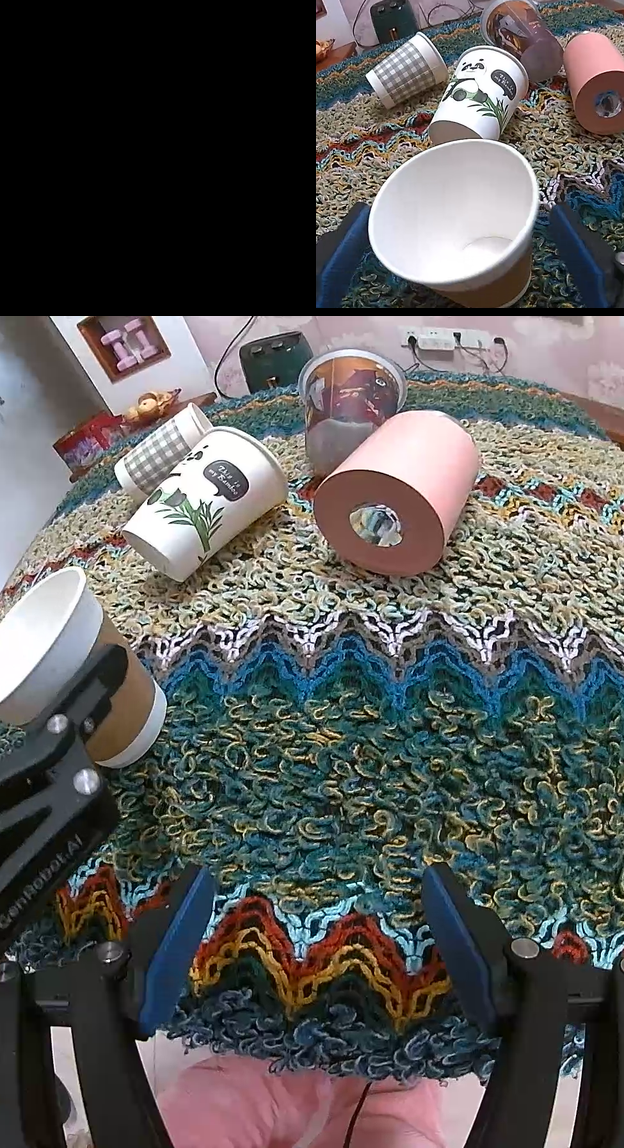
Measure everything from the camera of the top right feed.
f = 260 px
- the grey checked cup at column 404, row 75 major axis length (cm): 8.6
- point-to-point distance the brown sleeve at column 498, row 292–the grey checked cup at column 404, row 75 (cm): 24.7
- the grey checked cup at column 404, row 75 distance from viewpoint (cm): 28.8
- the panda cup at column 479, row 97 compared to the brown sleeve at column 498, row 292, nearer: brown sleeve
